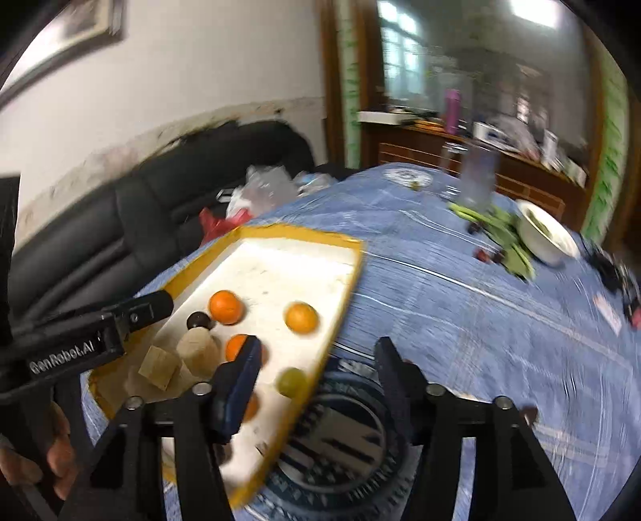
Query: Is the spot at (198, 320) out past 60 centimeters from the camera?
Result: no
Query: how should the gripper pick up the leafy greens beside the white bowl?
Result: Gently, by the stems
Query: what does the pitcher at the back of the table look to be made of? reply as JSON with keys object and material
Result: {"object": "pitcher", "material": "clear glass or plastic"}
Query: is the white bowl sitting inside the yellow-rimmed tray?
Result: No, the bowl is on the tablecloth, outside the tray.
